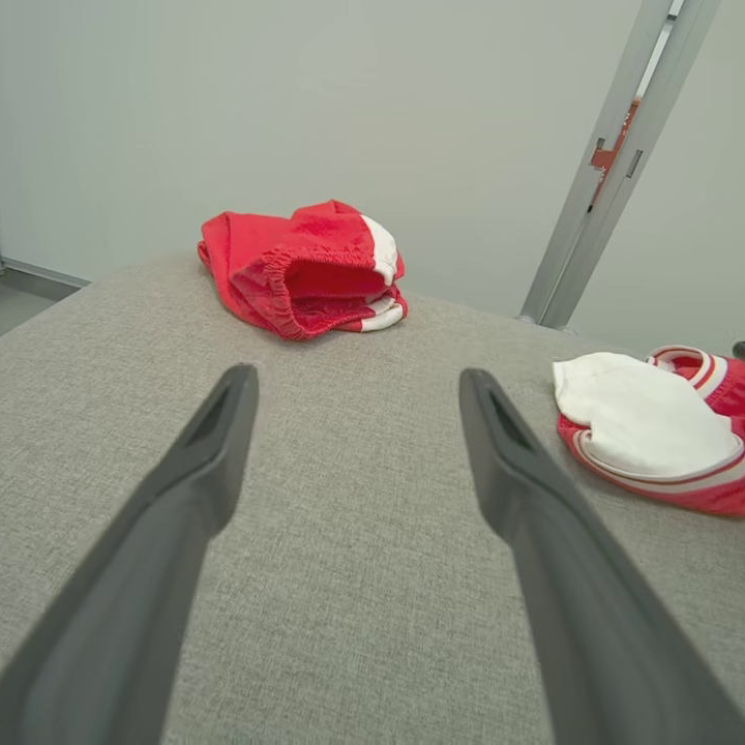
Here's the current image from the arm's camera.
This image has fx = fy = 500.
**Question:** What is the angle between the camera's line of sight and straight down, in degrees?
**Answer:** 52 degrees.

